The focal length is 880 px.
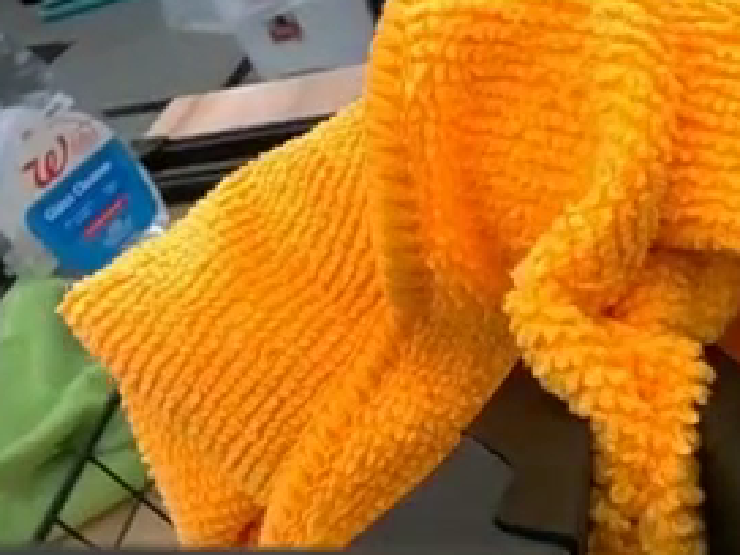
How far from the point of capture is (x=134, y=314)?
12.1 centimetres

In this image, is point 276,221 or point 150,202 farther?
point 150,202

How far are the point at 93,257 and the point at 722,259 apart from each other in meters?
0.659

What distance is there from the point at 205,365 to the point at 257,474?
1.5 centimetres

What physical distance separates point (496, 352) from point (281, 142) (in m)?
0.686

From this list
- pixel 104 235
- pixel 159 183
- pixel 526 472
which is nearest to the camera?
pixel 526 472

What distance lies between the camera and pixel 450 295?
0.327 ft

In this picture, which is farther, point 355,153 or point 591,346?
point 355,153

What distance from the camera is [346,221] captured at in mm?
113

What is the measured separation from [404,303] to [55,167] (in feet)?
2.024

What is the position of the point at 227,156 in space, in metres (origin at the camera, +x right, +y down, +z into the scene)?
(-0.118, -0.105, 0.786)

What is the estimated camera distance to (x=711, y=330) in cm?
8.4

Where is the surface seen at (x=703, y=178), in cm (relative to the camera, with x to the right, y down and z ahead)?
(3.3, -1.0, 8.2)

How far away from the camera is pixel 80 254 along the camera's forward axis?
2.274ft

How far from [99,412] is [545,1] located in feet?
1.529

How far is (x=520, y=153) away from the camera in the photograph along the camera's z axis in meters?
0.092

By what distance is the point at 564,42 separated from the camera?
8.9 cm

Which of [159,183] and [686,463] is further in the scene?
[159,183]

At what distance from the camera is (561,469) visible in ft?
0.225

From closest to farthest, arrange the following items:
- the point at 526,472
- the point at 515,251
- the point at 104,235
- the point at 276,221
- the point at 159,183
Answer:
the point at 526,472, the point at 515,251, the point at 276,221, the point at 104,235, the point at 159,183

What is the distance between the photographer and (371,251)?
110mm

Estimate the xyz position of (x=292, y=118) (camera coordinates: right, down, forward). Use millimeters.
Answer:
(-64, -139, 782)

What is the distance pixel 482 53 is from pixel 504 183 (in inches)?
0.55
